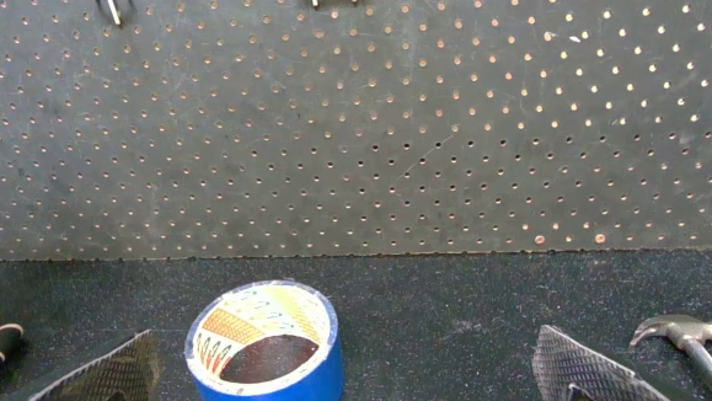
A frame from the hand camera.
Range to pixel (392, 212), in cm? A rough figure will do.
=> 36
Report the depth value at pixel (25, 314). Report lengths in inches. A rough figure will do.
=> 13
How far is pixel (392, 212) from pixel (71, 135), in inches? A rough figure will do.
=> 11
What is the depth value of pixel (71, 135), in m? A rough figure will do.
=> 0.35
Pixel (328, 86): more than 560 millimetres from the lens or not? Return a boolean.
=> false
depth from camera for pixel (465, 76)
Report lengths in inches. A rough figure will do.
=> 12
